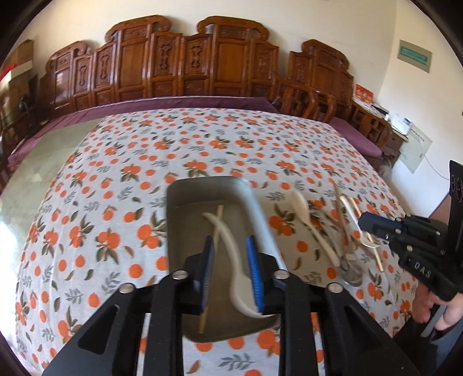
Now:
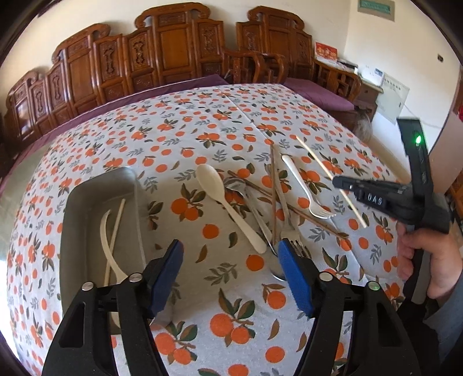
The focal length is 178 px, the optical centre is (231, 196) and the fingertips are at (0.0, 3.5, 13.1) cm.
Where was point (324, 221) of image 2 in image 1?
[369, 249]
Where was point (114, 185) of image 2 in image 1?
[217, 191]
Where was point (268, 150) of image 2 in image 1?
[332, 188]
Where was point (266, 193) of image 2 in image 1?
[335, 223]
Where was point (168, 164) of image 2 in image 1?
[257, 182]
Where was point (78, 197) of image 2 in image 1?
[173, 193]
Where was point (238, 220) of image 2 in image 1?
[322, 240]
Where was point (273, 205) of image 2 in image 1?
[341, 233]
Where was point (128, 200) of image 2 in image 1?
[226, 207]
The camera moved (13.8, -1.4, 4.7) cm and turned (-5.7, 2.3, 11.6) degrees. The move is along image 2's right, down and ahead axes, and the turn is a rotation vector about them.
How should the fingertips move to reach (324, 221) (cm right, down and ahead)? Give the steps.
Match in image 1: (369, 249)
Lens distortion: too large to triangulate
Depth by eye ≈ 23.2 cm
Right of the camera ≈ 13.5 cm
Down from the camera ≈ 3.6 cm
From the fingertips = (right, down, depth) − fingertips = (13.5, 3.6, 23.2) − (0.0, 3.5, 13.1) = (13.5, 0.1, 10.1) cm
Would closing now pinch that exact spot? no
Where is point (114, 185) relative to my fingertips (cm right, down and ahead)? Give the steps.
Match in image 1: (217, 191)
Lens distortion: too large to triangulate
Depth by eye ≈ 22.8 cm
Right of the camera ≈ -17.7 cm
Down from the camera ≈ -1.7 cm
From the fingertips = (right, down, depth) − fingertips = (-17.7, -1.7, 22.8) − (0.0, 3.5, 13.1) = (-17.7, -5.2, 9.7) cm
Would closing now pinch that exact spot? no
